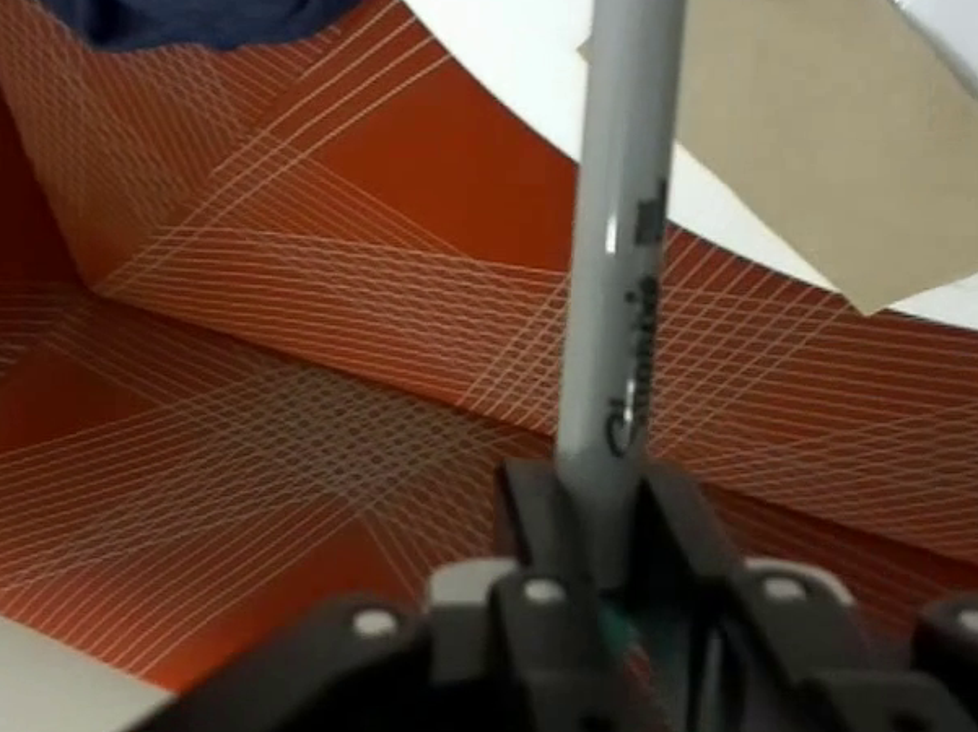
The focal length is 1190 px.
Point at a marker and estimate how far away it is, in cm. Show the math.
Position in the image: (624, 194)
Edge pixels: (573, 246), (663, 253)
Size in pixels = √((663 - 573)² + (253 - 246)²) = 90 px
True size ≈ 1.1 cm
Depth = focal length × true size / size in pixels = 1190 × 1.1 / 90 = 14.5 cm
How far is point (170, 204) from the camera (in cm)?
112.8
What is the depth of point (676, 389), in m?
0.96
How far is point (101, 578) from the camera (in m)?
1.13
